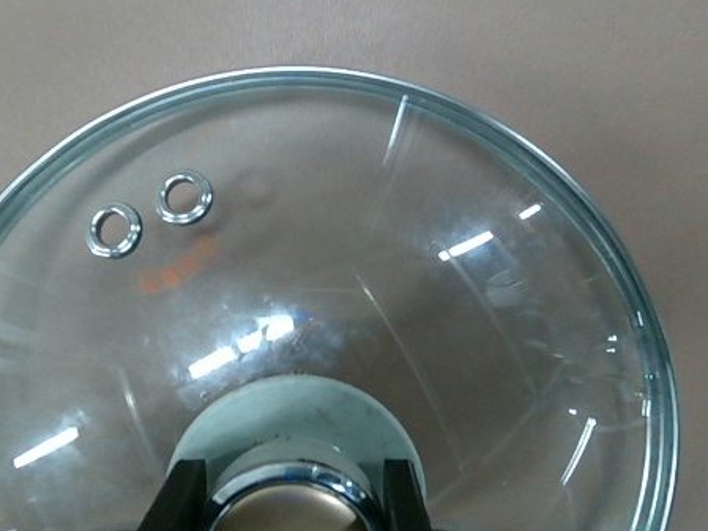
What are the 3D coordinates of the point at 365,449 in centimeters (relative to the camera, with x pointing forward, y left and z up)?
(17.4, -0.3, -5.2)

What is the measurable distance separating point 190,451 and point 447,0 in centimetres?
16.1

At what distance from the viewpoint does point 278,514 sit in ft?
0.469

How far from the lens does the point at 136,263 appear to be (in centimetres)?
22.3

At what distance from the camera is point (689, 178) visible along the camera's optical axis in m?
0.215

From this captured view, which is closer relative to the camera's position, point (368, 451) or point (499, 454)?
point (368, 451)

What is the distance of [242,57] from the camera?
0.201 metres

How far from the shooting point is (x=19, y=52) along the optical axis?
0.649 ft

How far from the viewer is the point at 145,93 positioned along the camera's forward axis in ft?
0.660

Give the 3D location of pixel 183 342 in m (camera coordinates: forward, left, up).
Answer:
(0.227, 0.064, -0.029)

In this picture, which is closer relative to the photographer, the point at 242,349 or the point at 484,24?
the point at 484,24

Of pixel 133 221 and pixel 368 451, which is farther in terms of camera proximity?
pixel 133 221

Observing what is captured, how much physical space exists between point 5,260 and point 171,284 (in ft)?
0.197

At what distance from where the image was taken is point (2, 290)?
21.9 centimetres

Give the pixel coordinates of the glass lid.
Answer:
(342, 273)

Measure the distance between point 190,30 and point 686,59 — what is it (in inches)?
6.52

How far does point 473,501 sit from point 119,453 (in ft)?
0.460

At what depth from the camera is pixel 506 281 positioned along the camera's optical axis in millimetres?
228
